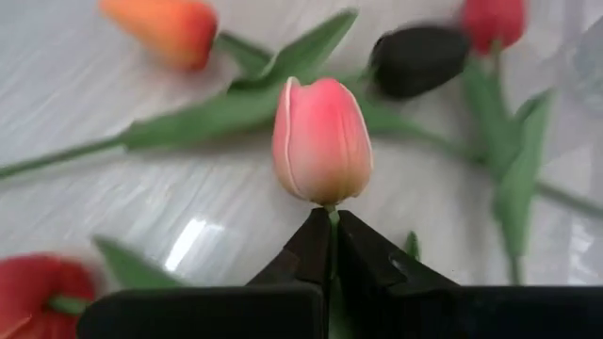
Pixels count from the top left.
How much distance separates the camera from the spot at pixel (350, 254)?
7.9 centimeters.
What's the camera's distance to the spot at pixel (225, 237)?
12.5 centimeters.
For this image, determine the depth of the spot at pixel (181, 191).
12.8 centimeters.
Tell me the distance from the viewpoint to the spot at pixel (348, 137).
9.7 centimeters.
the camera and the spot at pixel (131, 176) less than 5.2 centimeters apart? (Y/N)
N.
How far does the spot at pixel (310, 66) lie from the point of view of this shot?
14.0 centimeters.
